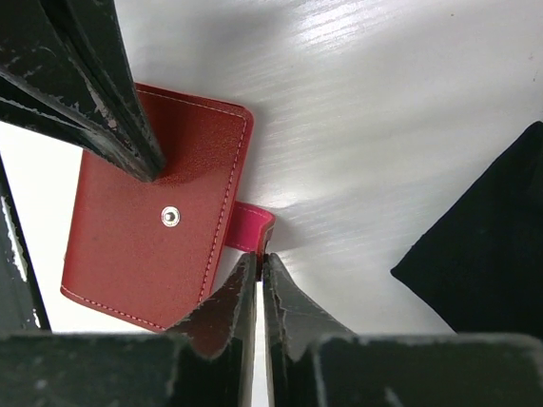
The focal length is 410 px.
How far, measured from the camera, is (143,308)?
17.9 cm

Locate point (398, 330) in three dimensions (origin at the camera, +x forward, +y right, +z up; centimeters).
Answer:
(17.3, 5.4, -5.4)

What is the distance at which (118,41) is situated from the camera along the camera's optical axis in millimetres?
122

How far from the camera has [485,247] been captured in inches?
6.07

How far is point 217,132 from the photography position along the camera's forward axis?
17.0 cm

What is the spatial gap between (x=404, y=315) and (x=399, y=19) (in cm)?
11.9

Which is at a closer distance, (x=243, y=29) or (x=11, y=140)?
(x=243, y=29)

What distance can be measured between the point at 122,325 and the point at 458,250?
164 mm

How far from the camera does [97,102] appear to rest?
12.2 cm

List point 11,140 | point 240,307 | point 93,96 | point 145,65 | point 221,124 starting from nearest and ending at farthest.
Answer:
point 240,307, point 93,96, point 221,124, point 145,65, point 11,140

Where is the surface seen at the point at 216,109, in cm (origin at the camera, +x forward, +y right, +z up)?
(17.0, -2.3, 3.9)

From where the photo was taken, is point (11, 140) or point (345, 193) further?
point (11, 140)

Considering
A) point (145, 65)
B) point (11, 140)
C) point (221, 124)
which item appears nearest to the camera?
point (221, 124)

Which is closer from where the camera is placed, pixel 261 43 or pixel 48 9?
pixel 48 9

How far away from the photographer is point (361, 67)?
16.7 cm

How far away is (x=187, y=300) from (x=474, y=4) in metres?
0.162

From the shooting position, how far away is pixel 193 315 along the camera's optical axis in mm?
88

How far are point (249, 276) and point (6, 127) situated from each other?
0.582ft

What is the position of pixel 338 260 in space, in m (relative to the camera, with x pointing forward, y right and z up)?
(0.177, 0.029, -0.024)

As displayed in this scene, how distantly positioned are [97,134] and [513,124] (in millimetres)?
148

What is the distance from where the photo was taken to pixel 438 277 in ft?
0.527

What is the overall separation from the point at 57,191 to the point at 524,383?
0.222m

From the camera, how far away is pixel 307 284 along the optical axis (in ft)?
0.594
